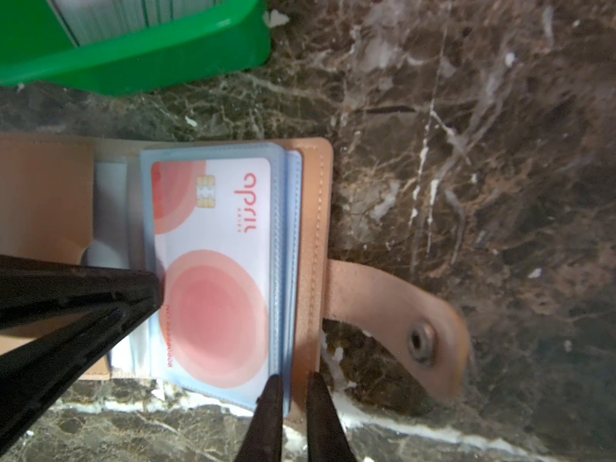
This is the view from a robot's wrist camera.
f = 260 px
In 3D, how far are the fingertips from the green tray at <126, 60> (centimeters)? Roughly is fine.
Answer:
11
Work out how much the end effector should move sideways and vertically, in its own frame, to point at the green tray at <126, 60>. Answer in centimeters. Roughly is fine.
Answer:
left by 5, up by 10
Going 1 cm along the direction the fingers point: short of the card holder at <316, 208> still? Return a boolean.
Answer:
True
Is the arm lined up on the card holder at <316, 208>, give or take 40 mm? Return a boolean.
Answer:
False
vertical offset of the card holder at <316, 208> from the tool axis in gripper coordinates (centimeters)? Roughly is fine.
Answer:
up by 6
